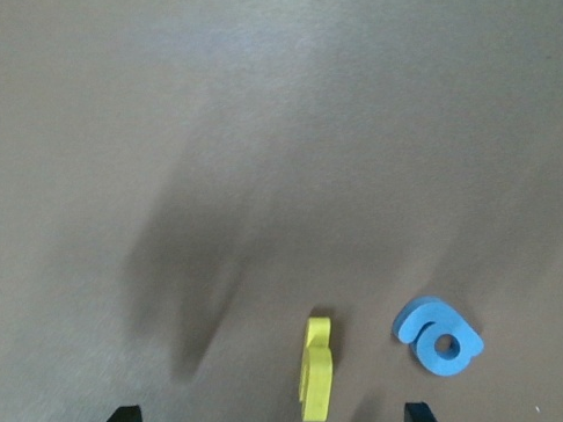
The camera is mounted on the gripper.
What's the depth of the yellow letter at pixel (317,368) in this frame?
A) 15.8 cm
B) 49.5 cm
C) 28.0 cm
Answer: A
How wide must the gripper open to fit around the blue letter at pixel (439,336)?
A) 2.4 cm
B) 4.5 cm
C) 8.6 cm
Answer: A
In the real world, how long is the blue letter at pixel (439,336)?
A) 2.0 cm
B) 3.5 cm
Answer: B
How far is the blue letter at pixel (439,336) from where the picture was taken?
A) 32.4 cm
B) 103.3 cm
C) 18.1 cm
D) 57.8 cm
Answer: C
